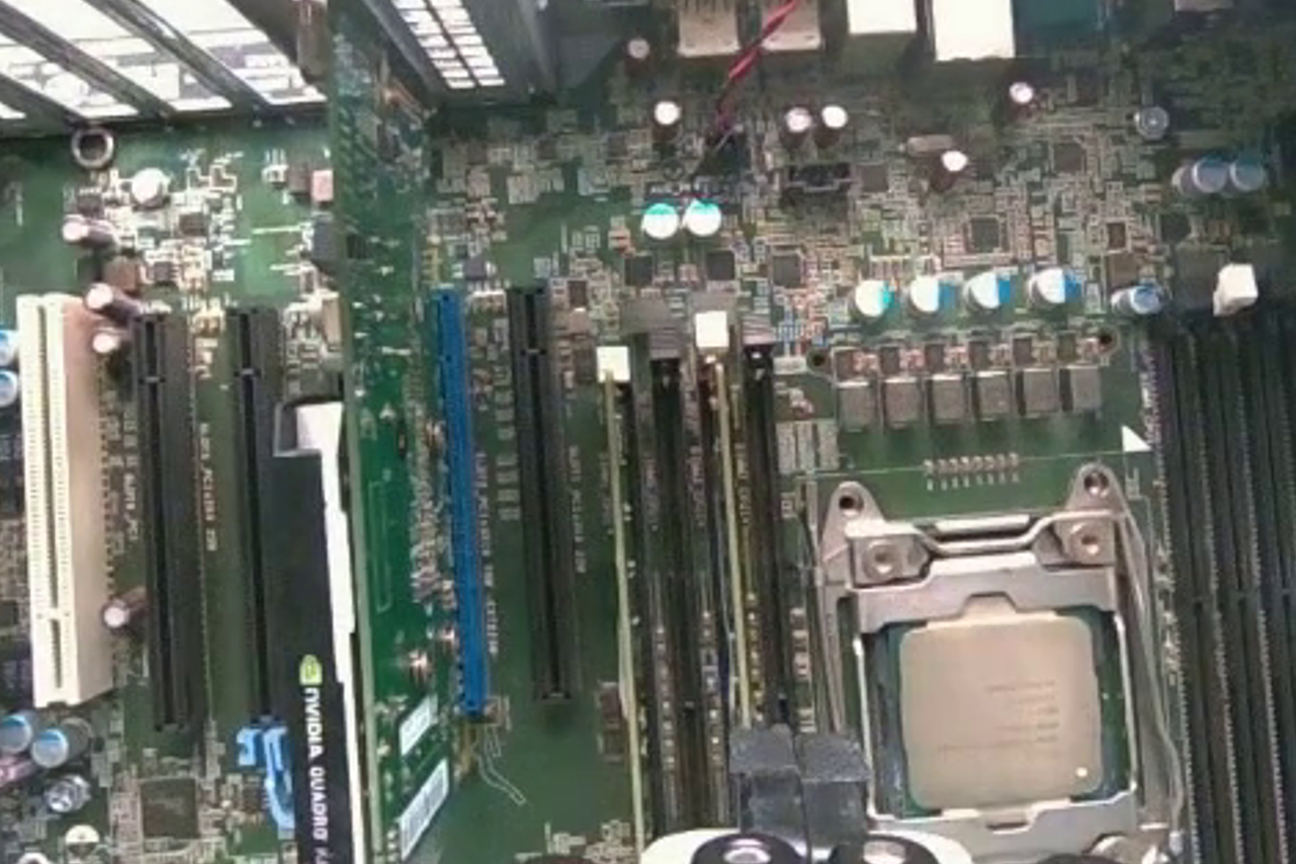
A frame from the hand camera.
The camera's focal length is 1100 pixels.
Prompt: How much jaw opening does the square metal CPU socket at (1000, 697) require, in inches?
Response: ~1.7 inches

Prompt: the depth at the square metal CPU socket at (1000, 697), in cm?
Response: ~23.7 centimetres

